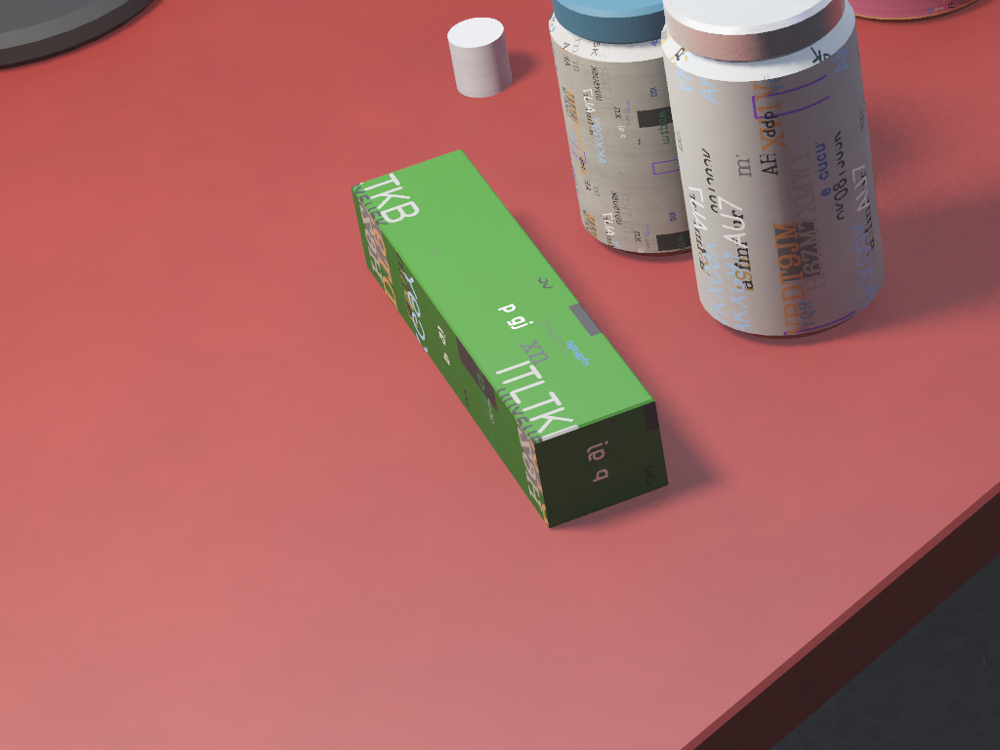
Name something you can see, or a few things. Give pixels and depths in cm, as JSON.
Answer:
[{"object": "cylinder", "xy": [479, 57], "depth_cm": 171.0}]

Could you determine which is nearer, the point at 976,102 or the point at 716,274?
the point at 716,274

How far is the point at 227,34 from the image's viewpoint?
1795 millimetres

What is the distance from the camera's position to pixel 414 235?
157.3 centimetres

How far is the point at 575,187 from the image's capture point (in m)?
1.656

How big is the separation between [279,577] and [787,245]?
0.737 feet

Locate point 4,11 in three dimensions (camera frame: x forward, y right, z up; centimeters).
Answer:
(180.5, -21.8, 16.0)

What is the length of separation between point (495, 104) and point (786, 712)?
15.60 inches

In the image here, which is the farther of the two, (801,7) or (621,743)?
(801,7)

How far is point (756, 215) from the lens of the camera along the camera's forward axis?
59.51 inches

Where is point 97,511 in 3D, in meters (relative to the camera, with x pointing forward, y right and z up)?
(1.529, -0.150, -0.051)

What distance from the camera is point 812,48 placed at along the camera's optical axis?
148.0cm

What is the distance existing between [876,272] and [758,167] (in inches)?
3.15

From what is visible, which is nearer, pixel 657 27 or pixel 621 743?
pixel 621 743

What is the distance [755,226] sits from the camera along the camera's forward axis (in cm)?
151.5

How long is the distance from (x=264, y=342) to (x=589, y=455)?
0.187 m

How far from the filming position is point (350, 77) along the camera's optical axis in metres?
1.751

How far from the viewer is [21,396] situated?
1596mm
